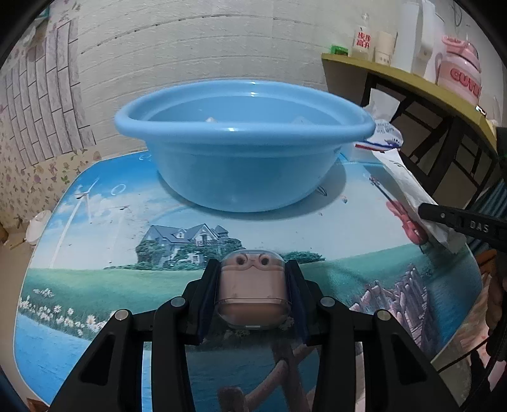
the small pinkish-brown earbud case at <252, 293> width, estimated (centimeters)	3.7
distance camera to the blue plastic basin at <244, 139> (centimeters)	8.1
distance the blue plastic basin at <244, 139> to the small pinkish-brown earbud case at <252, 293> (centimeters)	7.4
